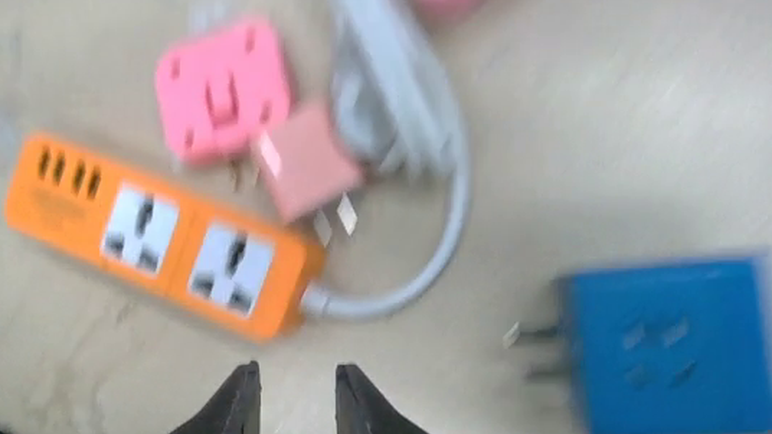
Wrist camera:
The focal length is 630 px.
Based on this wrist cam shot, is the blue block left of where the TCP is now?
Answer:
No
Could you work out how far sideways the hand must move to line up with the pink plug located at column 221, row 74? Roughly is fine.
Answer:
4 cm to the left
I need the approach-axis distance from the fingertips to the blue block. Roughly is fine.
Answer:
5 cm
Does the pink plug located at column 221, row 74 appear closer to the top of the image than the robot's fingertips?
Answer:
Yes
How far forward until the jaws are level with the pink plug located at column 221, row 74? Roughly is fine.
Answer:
19 cm
